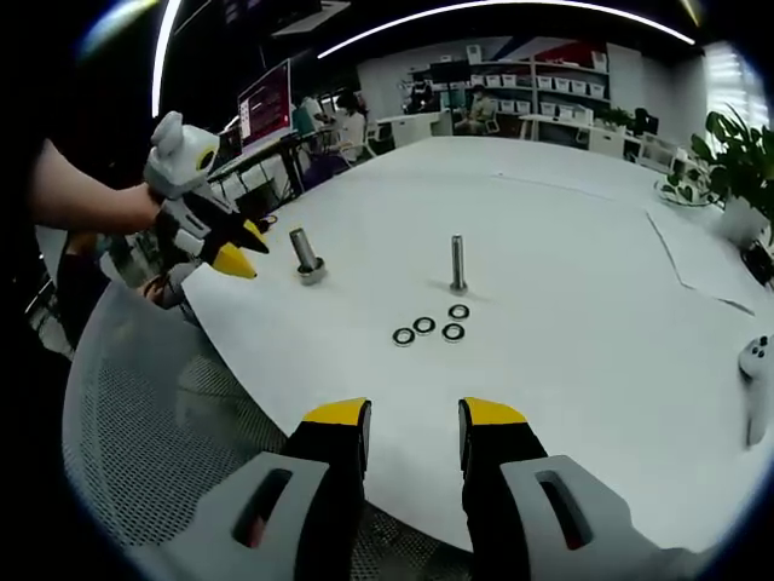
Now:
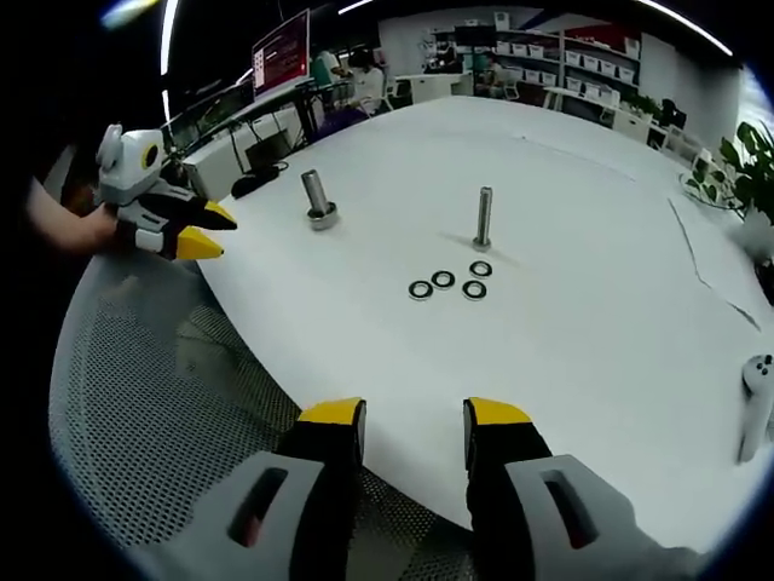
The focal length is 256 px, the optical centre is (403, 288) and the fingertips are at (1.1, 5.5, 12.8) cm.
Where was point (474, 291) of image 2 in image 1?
[453, 334]
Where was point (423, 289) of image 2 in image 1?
[406, 336]
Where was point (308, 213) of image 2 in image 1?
[298, 269]
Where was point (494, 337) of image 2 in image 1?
[474, 373]
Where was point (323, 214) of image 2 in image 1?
[312, 270]
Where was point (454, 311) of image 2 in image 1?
[435, 354]
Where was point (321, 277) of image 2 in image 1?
[312, 329]
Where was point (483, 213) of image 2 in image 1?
[456, 260]
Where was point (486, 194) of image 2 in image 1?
[457, 242]
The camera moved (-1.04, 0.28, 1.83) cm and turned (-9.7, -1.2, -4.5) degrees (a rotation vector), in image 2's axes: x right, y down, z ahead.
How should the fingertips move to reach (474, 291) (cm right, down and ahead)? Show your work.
In image 1: (453, 334)
Lens distortion: small
With the camera's turn undone = (453, 334) rotated by (9.7, 1.2, 4.5) degrees = (456, 294)
Disparity in x = 456 − 474 = -18 px
Pixels from centre = 456 − 403 = 53 px
Depth = (focal length × move right − pixels from centre × move ahead) ÷ disparity = (256 × (-1.04) − 53 × 1.83) ÷ (-18) = (-266.24 − 96.99) ÷ (-18) = -363.23 ÷ (-18) = 20.2 cm
Right of the camera ≈ 5.8 cm
Down from the camera ≈ 0.2 cm
Offset = (right, down, depth) − fingertips = (5.8, 0.2, 20.2) − (1.1, 5.5, 12.8) = (4.7, -5.3, 7.4) cm
Is that point where the fingertips would close? no
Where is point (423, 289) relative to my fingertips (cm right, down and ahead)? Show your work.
In image 1: (406, 336)
Lens distortion: small
With the camera's turn undone = (406, 336) rotated by (9.7, 1.2, 4.5) degrees = (409, 292)
Disparity in x = 409 − 423 = -14 px
Pixels from centre = 409 − 403 = 6 px
Depth = (focal length × move right − pixels from centre × move ahead) ÷ disparity = (256 × (-1.04) − 6 × 1.83) ÷ (-14) = (-266.24 − 10.98) ÷ (-14) = -277.22 ÷ (-14) = 19.8 cm
Right of the camera = (x − centre x) × depth ÷ focal length = (423 − 403) × 19.8 ÷ 256 = 1.5 cm
Down from the camera = (y − centre y) × depth ÷ focal length = (289 − 288) × 19.8 ÷ 256 = 0.1 cm
Offset = (right, down, depth) − fingertips = (1.5, 0.1, 19.8) − (1.1, 5.5, 12.8) = (0.4, -5.4, 7.0) cm
Is that point where the fingertips would close? no
